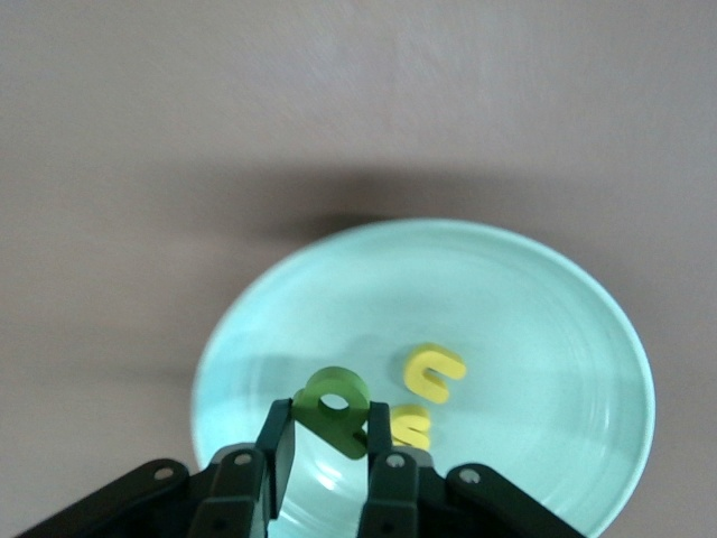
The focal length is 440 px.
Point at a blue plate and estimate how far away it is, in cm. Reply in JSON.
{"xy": [551, 408], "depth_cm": 20.2}
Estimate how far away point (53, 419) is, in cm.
22.7
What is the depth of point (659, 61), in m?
0.16
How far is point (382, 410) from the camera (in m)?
0.15
